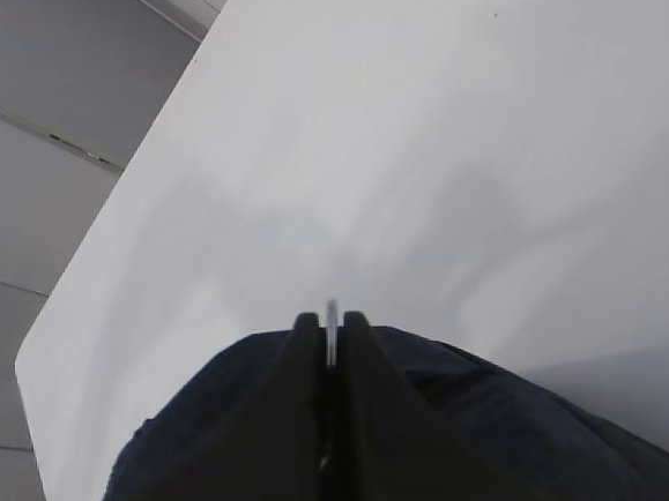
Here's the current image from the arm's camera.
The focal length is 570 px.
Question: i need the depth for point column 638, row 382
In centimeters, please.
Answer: I'd estimate 25.3cm.

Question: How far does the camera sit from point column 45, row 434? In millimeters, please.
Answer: That's 677mm.

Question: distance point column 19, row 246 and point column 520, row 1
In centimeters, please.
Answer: Approximately 123.7cm.

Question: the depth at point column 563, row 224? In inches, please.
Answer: The camera is 12.0in from point column 563, row 224.

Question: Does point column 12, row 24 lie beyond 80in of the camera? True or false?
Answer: false

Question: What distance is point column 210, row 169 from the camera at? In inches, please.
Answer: That's 24.5in.

